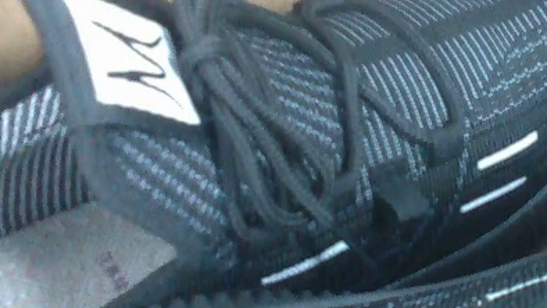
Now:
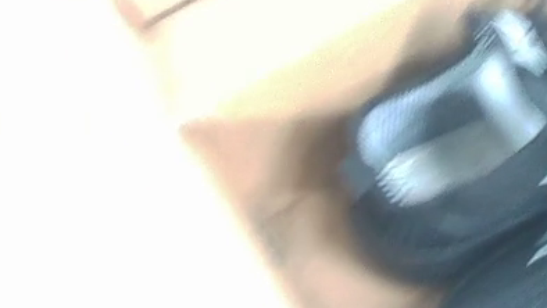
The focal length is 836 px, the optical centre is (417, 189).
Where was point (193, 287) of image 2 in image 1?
out of view
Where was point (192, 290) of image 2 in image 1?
out of view
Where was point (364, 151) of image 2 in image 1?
out of view
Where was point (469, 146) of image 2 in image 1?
[91, 242]
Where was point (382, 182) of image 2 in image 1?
out of view
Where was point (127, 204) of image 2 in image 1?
out of view
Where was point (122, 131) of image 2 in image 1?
out of view
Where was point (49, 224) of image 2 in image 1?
out of view
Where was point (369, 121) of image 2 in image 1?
out of view
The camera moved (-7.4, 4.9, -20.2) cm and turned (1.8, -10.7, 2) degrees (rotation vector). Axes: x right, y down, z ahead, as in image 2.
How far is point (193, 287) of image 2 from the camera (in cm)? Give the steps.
In image 1: out of view, so can't triangulate
Depth ≈ 49.8 cm
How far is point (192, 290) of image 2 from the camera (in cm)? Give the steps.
In image 1: out of view, so can't triangulate
Depth ≈ 49.7 cm
